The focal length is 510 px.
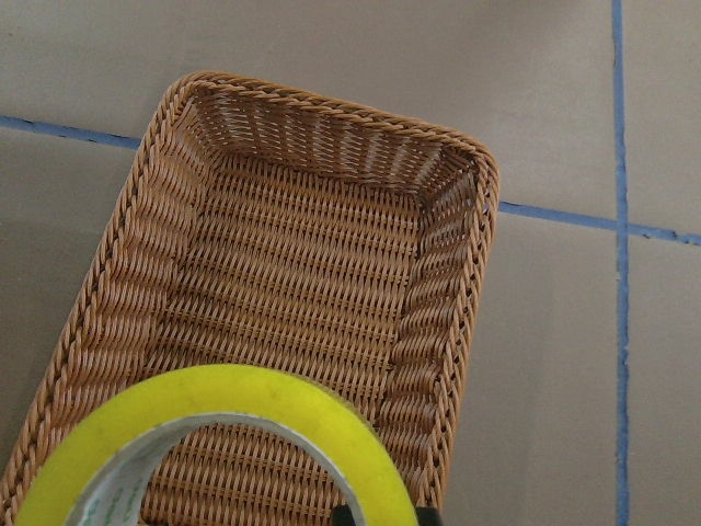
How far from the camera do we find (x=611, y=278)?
420 mm

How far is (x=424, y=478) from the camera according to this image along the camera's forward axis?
0.305 m

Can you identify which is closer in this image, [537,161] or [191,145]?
[191,145]

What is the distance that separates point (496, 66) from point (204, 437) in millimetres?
401

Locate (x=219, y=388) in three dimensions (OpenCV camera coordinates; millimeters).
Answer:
(-39, 36, 150)

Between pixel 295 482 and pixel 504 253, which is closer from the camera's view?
pixel 295 482

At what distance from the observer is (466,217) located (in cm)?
36.4

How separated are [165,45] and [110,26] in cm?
5.3

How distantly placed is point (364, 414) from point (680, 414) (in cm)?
24.8

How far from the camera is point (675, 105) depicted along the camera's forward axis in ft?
1.547

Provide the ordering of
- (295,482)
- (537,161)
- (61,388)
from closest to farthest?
(61,388), (295,482), (537,161)

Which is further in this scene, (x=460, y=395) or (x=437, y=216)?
(x=437, y=216)

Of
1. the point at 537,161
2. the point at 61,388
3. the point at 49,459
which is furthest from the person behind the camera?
the point at 537,161

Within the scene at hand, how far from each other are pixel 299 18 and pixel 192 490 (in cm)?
40.3

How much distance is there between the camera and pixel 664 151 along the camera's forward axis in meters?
0.457

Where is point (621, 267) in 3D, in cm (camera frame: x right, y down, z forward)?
(22.5, 0.2, 42.4)

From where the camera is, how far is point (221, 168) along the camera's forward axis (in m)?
0.409

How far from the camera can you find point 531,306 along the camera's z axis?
1.338 feet

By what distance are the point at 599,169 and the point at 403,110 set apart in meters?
0.180

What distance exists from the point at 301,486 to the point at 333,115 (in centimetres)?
26.1

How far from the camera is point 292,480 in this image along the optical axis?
351mm

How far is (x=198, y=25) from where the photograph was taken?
45.7cm

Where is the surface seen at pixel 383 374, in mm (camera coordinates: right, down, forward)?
(24, 79, 371)
